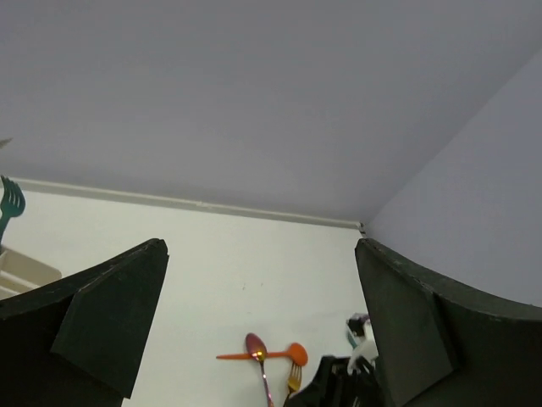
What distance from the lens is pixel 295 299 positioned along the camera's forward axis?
26.99 inches

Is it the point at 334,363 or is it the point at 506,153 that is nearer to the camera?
the point at 334,363

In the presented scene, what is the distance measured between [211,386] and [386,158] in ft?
2.153

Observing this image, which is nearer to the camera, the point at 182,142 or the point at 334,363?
the point at 334,363

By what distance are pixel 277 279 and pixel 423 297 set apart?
0.631 metres

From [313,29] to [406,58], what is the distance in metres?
0.215

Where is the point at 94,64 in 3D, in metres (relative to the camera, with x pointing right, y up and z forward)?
(-0.261, 0.209, 0.478)

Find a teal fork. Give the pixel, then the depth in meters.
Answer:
(9, 203), 0.333 meters

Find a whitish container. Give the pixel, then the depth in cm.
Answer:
[21, 275], 35.1 cm

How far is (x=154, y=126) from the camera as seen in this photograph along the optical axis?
23.03 inches

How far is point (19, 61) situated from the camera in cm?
44.7

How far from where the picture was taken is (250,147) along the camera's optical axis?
686mm

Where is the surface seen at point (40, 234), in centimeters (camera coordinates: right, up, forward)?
(-36.8, -4.1, 51.7)

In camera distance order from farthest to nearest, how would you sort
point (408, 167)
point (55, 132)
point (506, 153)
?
point (408, 167)
point (506, 153)
point (55, 132)

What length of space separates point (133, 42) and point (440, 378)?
538 mm

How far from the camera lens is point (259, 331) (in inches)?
23.16

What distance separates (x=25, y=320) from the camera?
6.5cm

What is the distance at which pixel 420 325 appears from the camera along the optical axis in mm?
85

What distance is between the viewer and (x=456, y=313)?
69 millimetres
